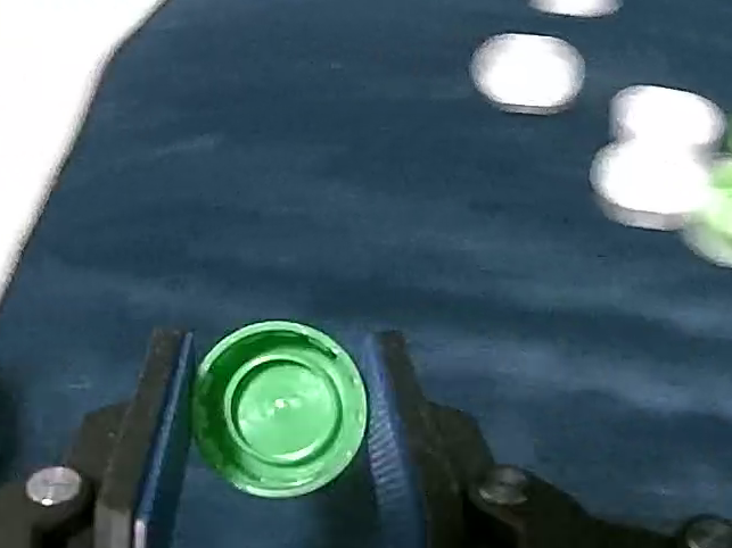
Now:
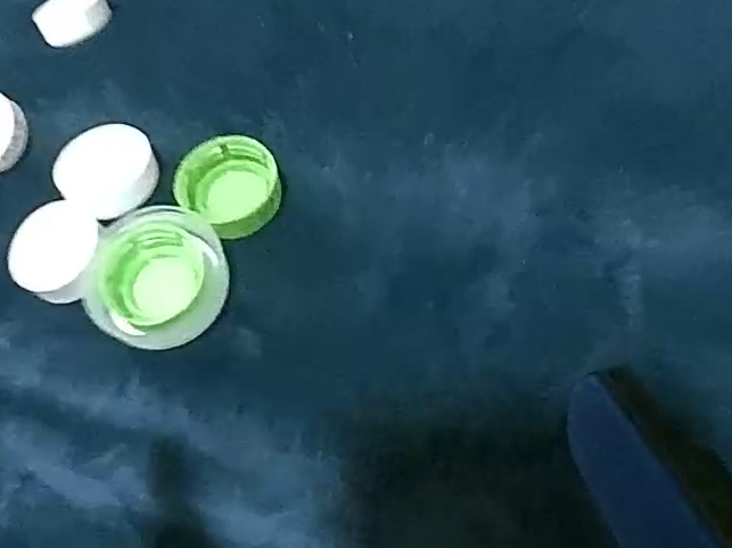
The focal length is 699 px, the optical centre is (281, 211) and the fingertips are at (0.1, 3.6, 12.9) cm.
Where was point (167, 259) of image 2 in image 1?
out of view
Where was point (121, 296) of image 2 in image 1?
[720, 227]
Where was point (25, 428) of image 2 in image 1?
[603, 344]
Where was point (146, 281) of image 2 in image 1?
out of view
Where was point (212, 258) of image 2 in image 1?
out of view
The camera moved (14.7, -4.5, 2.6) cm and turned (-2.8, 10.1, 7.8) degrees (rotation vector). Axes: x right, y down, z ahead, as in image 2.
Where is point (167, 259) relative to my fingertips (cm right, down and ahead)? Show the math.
Match in image 1: out of view, so can't triangulate
Estimated depth ≈ 18.8 cm
Right of the camera = (x − centre x) × depth ÷ focal length = (167 − 281) × 18.8 ÷ 699 = -3.1 cm
Down from the camera = (y − centre y) × depth ÷ focal length = (259 − 211) × 18.8 ÷ 699 = 1.3 cm
Offset = (right, down, depth) − fingertips = (-3.1, 1.3, 18.8) − (0.1, 3.6, 12.9) = (-3.2, -2.3, 5.9) cm
Is that point where the fingertips would close? no
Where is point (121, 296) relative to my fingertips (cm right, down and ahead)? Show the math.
Match in image 1: (720, 227)
Lens distortion: too large to triangulate
Estimated depth ≈ 18.5 cm
Right of the camera = (x − centre x) × depth ÷ focal length = (121 − 281) × 18.5 ÷ 699 = -4.2 cm
Down from the camera = (y − centre y) × depth ÷ focal length = (296 − 211) × 18.5 ÷ 699 = 2.2 cm
Offset = (right, down, depth) − fingertips = (-4.2, 2.2, 18.5) − (0.1, 3.6, 12.9) = (-4.3, -1.4, 5.6) cm
Is that point where the fingertips would close? no
